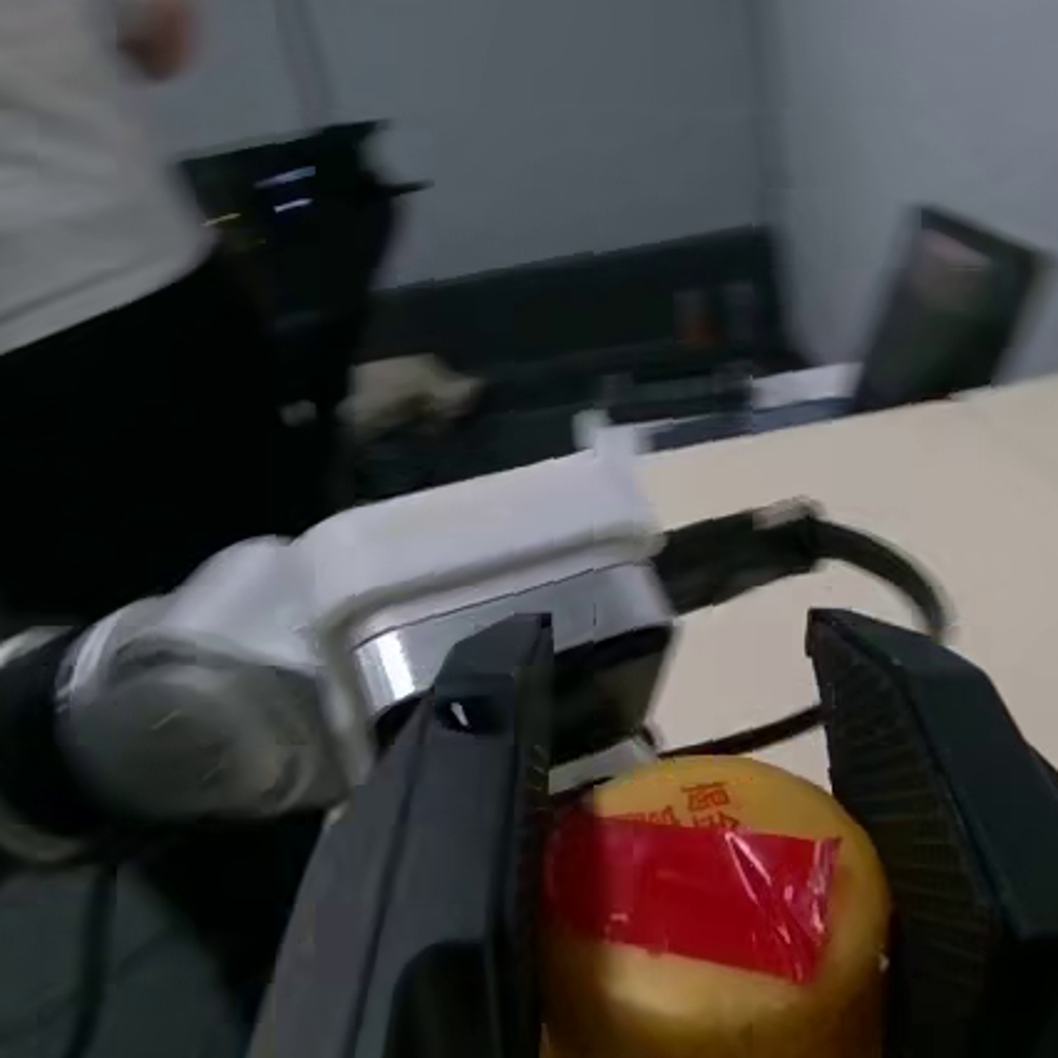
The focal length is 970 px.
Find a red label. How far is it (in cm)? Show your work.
Position in the image: (718, 892)
Endpoints: (673, 953), (710, 785)
Size in the image = √((710 - 673)² + (953 - 785)²) = 172 px
Actual size ≈ 1.4 cm
Distance = focal length · actual size / size in the image = 970 · 1.4 / 172 = 7.9 cm
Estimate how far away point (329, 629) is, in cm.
12.6
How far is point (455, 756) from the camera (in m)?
0.071
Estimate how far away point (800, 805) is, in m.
0.081
